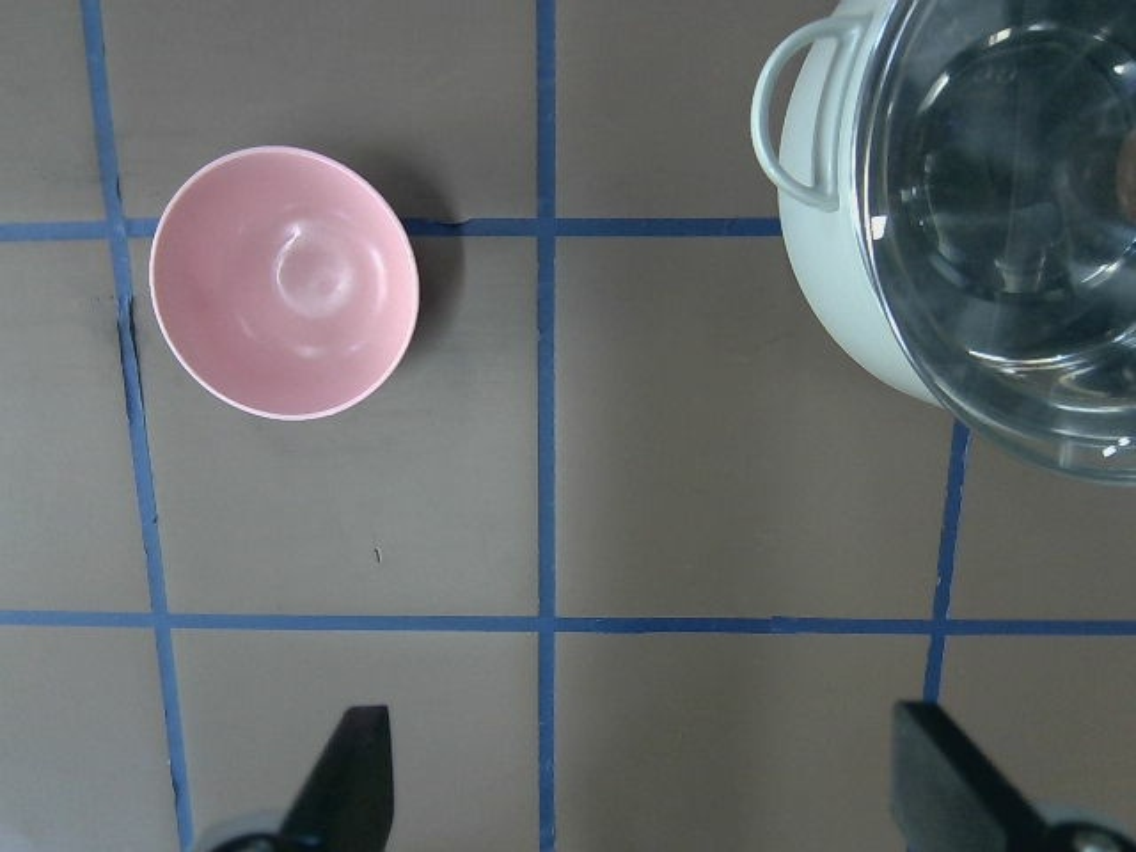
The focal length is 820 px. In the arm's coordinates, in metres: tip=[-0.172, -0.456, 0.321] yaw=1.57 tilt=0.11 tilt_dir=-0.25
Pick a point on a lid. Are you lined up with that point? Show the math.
Lid: pixel (996, 142)
Going straight down, the gripper lands at: (609, 410)
Gap right in the picture ≈ 0.188 m
Gap up in the picture ≈ 0.139 m
Picture right, in the arm's axes = (cos(yaw), sin(yaw)) = (cos(1.57), sin(1.57)) = (0.001, 1.000)
Picture up, in the arm's axes = (-sin(yaw), cos(yaw)) = (-1.000, 0.001)
Move = gap right × picture right + gap up × picture up = 0.188 × (0.001, 1.000) + 0.139 × (-1.000, 0.001) = (-0.139, 0.188) m
New position = tip + move = (-0.172, -0.456) + (-0.139, 0.188) = (-0.311, -0.268) m
Length of the move = √((-0.139)² + 0.188²) = 0.234 m
Lined up (within 0.02 m)? 0.234 ≥ 0.02, so no
